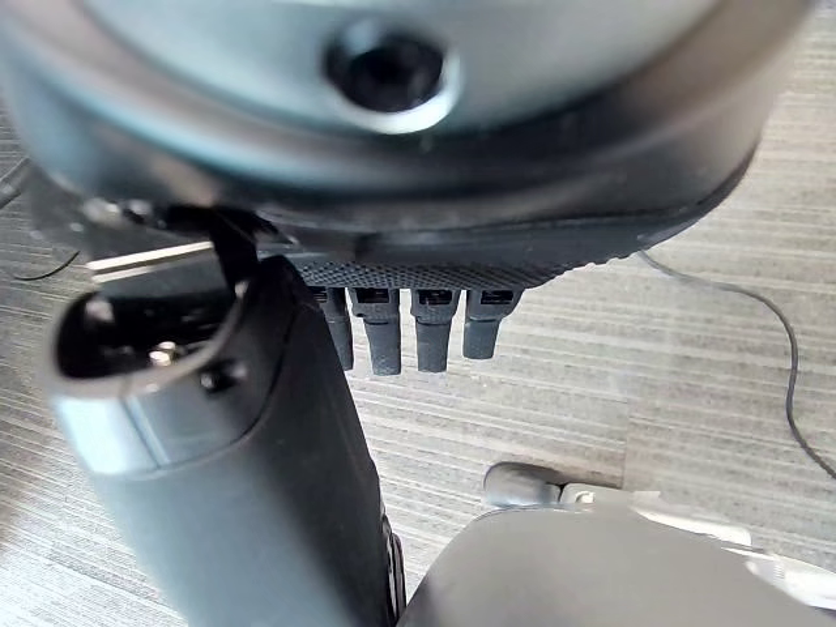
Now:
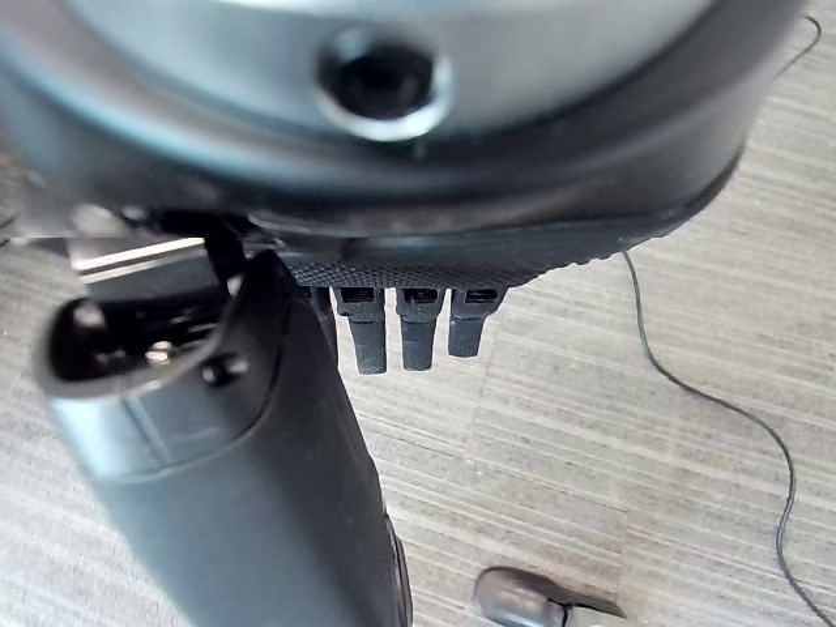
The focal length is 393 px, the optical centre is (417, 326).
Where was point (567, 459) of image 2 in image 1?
[566, 362]
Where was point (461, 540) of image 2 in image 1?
[473, 444]
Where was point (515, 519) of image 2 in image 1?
[520, 421]
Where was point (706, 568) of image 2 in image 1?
[713, 446]
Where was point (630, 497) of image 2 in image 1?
[630, 388]
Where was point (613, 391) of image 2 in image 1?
[606, 292]
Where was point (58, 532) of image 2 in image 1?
hidden
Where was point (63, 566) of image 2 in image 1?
hidden
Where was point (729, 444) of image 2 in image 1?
[731, 326]
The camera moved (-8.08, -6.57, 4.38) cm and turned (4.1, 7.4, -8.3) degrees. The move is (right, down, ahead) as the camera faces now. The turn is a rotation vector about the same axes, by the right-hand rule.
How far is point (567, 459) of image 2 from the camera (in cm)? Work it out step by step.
Match in image 1: (566, 362)
Lens distortion: small
Corrected for the turn = (566, 362) rotated by (-4.1, -7.4, 8.3) degrees = (503, 406)
Shift in x = 503 - 567 = -64 px
Pixels from centre = 503 - 417 = 86 px
Depth = (focal length × move right - pixels from centre × move ahead) / shift = (393 × (-8.08) - 86 × 4.38) / (-64) = (-3175.44 - 376.68) / (-64) = -3552.12 / (-64) = 55.5 cm
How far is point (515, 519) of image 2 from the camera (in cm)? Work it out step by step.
Match in image 1: (520, 421)
Lens distortion: small
Corrected for the turn = (520, 421) rotated by (-4.1, -7.4, 8.3) degrees = (452, 459)
Shift in x = 452 - 515 = -63 px
Pixels from centre = 452 - 417 = 35 px
Depth = (focal length × move right - pixels from centre × move ahead) / shift = (393 × (-8.08) - 35 × 4.38) / (-63) = (-3175.44 - 153.3) / (-63) = -3328.74 / (-63) = 52.8 cm
